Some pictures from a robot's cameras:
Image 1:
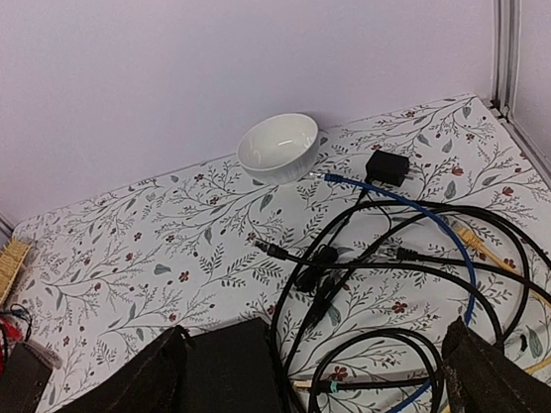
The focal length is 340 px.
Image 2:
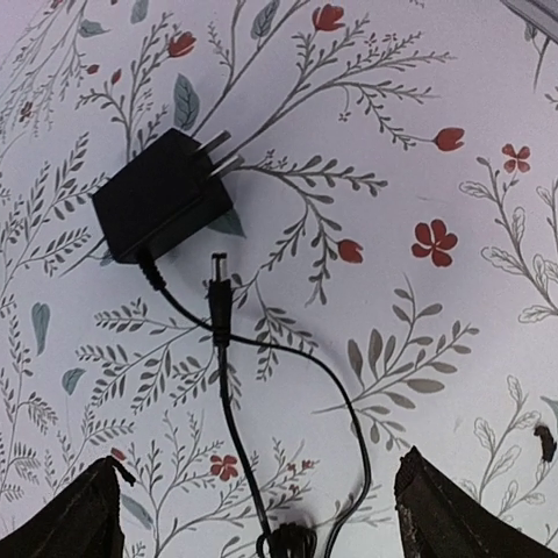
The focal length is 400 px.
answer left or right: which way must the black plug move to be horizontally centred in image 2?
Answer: right
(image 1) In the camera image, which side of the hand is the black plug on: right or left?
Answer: right
